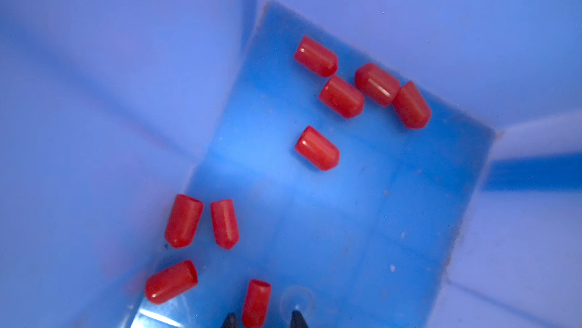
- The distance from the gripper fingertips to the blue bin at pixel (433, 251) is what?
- About 8.5 centimetres straight-line.
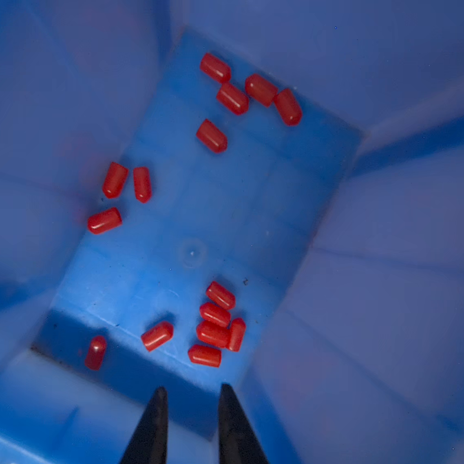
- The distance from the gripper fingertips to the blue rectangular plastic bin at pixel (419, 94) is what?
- About 14.9 centimetres straight-line.
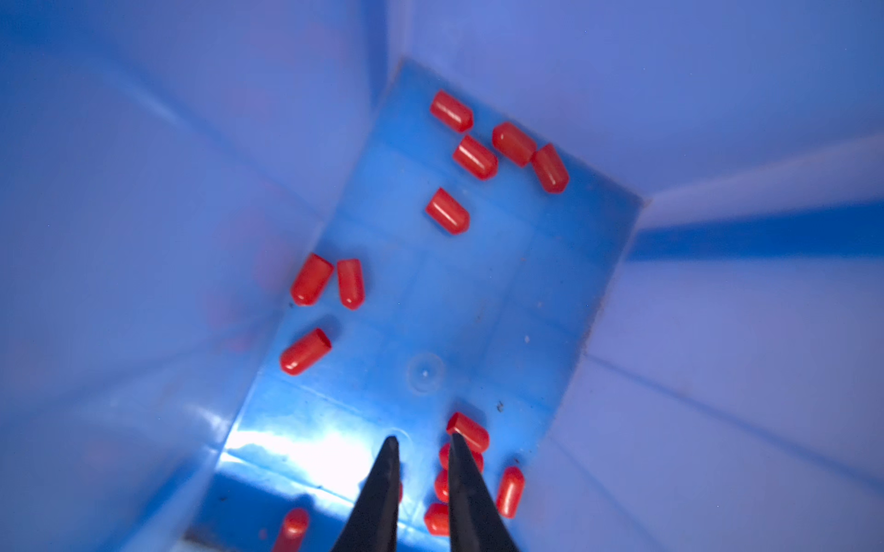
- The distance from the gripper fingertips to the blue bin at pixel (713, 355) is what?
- About 9.0 centimetres straight-line.
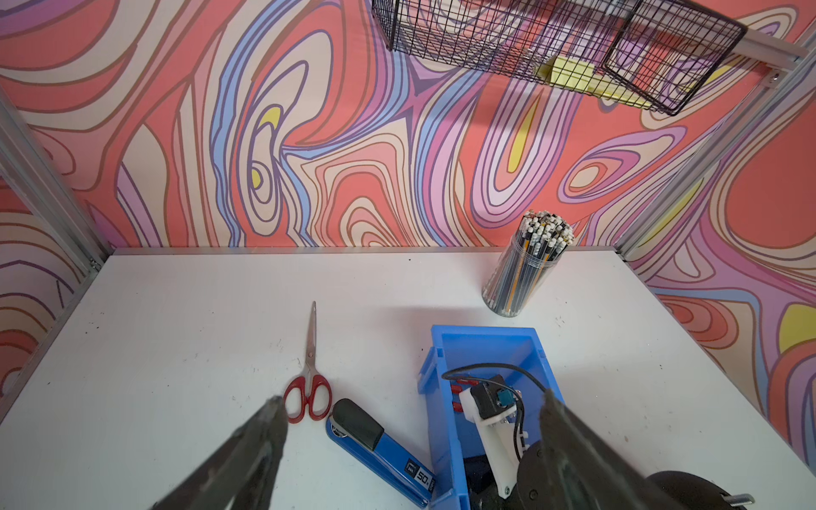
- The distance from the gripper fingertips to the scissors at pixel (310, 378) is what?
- About 36.4 centimetres straight-line.
